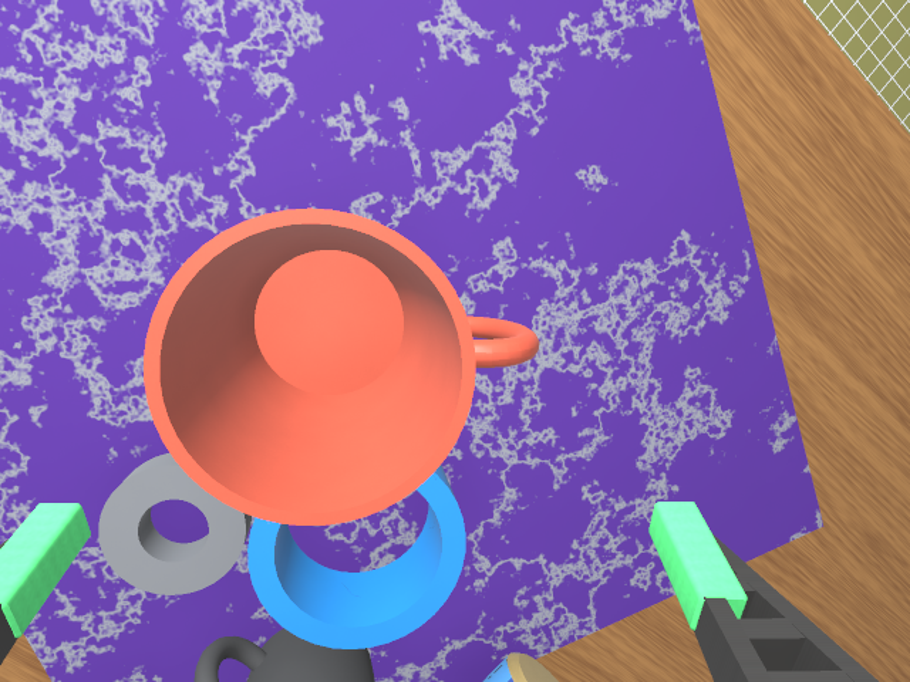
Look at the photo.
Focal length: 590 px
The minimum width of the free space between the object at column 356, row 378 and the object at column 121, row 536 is 4.8 cm.
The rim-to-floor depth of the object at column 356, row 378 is 12.1 cm.
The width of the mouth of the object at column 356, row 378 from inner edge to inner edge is 8.8 cm.
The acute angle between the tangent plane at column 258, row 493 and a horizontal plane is 89°.
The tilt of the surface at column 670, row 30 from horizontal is 0°.
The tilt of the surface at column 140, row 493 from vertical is 90°.
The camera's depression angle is 77°.
